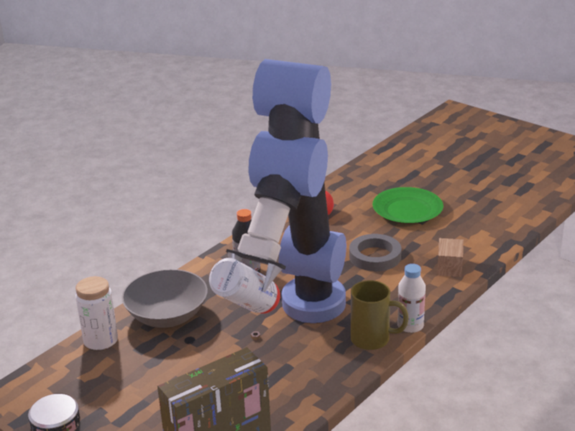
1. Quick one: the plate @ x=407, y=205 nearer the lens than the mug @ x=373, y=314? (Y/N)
N
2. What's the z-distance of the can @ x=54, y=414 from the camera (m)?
1.70
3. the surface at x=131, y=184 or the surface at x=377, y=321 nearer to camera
surface at x=377, y=321
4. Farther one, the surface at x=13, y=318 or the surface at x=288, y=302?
surface at x=13, y=318
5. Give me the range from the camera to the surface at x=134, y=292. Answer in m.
2.00
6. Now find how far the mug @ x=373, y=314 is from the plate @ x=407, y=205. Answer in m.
0.55
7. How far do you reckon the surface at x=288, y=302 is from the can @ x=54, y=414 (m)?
0.51
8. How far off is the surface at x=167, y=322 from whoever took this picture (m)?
1.90
